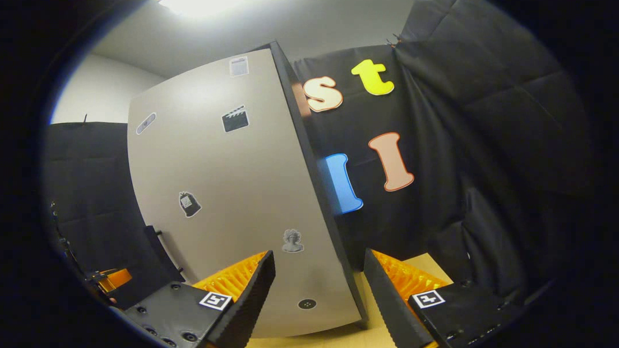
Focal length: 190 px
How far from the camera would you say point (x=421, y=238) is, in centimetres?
79.4 cm

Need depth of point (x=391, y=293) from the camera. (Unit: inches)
2.9 in

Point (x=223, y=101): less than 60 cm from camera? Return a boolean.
true

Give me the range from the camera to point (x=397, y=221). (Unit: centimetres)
78.1 cm

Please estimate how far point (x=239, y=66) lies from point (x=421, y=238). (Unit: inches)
43.1 in

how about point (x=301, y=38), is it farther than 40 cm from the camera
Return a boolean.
true

